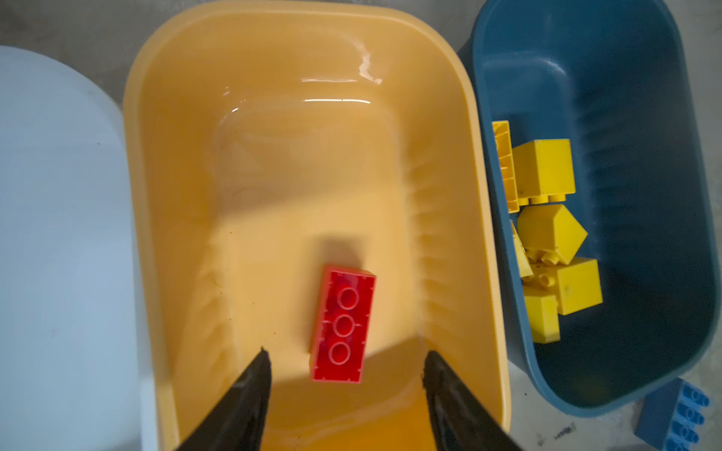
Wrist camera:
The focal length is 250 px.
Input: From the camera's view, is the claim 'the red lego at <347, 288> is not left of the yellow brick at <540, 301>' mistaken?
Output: Yes
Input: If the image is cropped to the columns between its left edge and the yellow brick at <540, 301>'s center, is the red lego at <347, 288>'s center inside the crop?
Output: Yes
